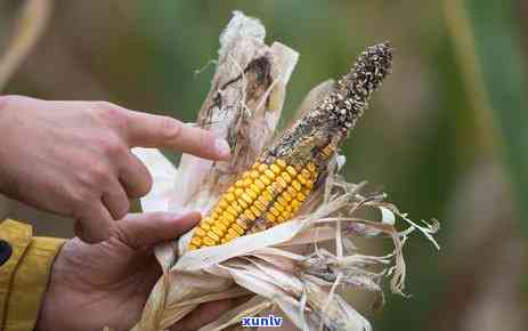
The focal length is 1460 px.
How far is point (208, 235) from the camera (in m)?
0.906
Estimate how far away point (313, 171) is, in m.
0.912
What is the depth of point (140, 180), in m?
0.848
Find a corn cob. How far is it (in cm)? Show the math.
Position in the image: (295, 158)
Endpoints: (193, 249), (391, 48)
Span in pixels = √((391 − 193)² + (249 − 48)²) = 282 px
Actual span ≈ 17.5 cm
Distance from the camera = focal length × actual span / span in pixels = 1460 × 17.5 / 282 = 90.6 cm
